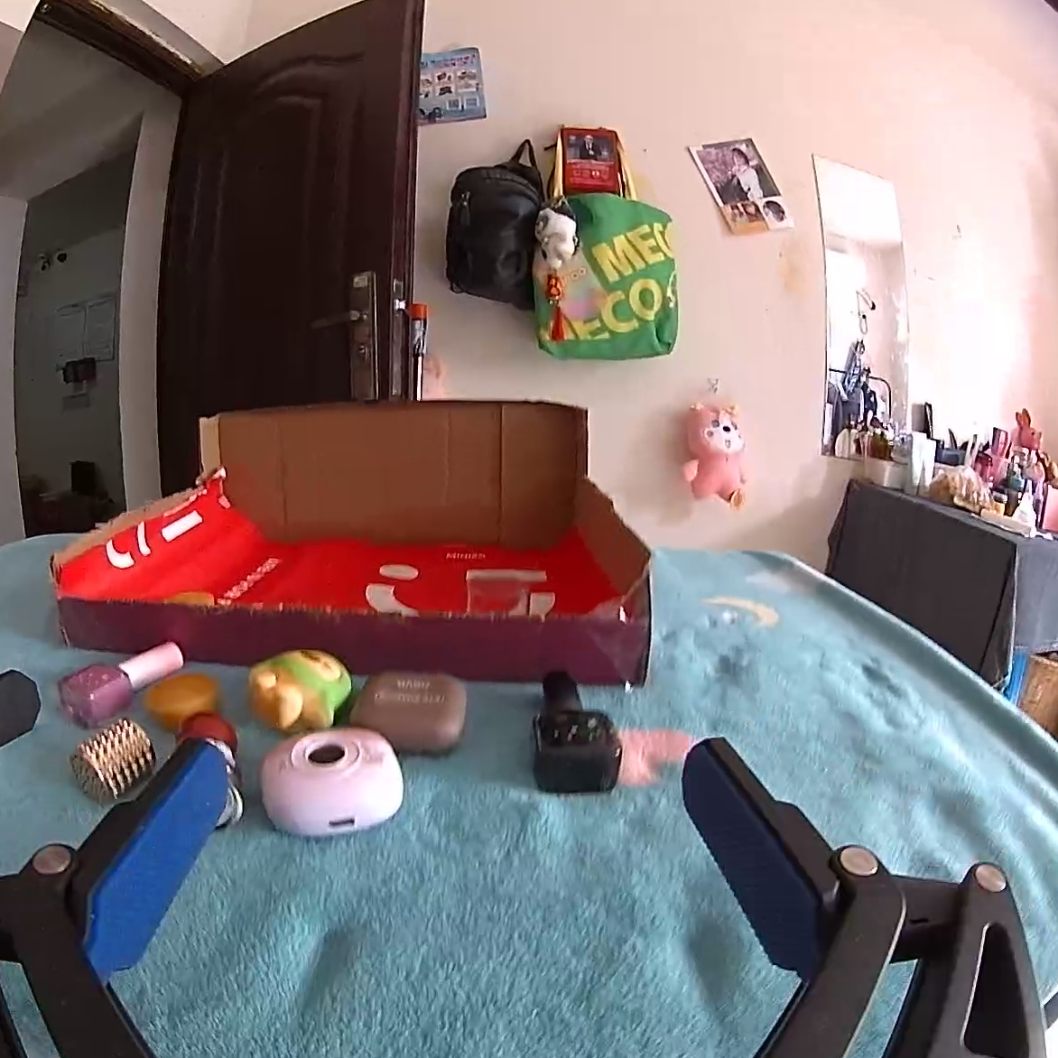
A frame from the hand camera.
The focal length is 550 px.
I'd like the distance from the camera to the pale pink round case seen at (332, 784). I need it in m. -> 0.172 m
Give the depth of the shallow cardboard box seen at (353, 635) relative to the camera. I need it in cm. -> 27.1 cm
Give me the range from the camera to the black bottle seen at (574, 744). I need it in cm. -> 20.0 cm
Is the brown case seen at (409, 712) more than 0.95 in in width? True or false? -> true
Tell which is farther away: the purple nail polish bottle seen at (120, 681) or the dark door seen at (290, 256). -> the dark door
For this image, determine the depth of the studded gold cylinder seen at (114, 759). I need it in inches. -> 7.0 in
